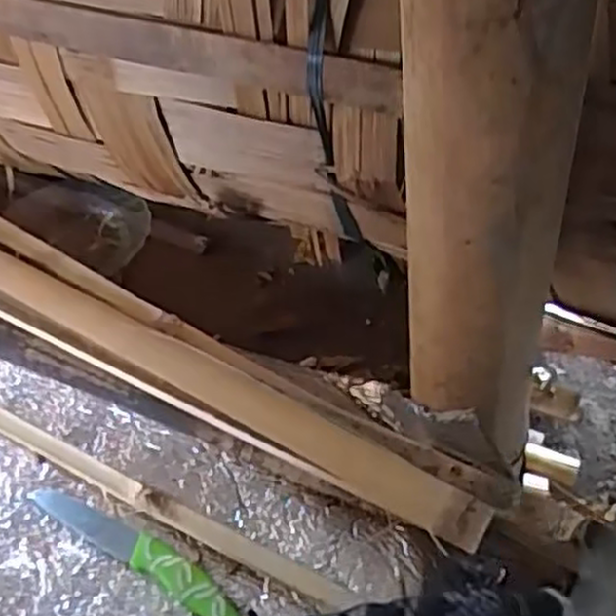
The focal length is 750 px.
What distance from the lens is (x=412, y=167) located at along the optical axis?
35.5cm

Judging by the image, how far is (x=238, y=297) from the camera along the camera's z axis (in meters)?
0.662

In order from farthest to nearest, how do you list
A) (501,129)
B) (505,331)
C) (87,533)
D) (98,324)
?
(98,324) > (87,533) > (505,331) > (501,129)

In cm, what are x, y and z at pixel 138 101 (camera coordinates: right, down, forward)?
(-11.4, -13.9, 51.4)

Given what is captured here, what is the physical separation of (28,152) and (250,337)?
240 millimetres

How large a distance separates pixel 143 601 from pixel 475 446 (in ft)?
0.735

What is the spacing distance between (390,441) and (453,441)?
0.133 feet

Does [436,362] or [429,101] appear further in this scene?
[436,362]

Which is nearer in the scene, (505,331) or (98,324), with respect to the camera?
(505,331)

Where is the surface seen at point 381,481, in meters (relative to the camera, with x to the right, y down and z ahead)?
(0.045, 0.106, 0.451)

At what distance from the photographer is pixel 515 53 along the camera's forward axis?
285mm

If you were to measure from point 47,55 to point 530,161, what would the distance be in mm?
345

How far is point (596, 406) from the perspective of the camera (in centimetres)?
121.2

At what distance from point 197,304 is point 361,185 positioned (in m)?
0.240

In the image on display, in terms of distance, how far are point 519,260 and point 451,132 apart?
0.264 feet

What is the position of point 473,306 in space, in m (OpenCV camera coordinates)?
(0.085, -0.001, 0.381)

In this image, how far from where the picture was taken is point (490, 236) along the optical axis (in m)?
0.352

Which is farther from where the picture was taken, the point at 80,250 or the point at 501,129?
the point at 80,250

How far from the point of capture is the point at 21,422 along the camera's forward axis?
54.3 cm

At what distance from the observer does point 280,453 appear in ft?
1.578

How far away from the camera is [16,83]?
1.815 ft

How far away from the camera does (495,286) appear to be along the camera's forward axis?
369 mm

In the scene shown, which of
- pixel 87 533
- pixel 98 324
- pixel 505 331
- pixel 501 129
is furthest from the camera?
pixel 98 324
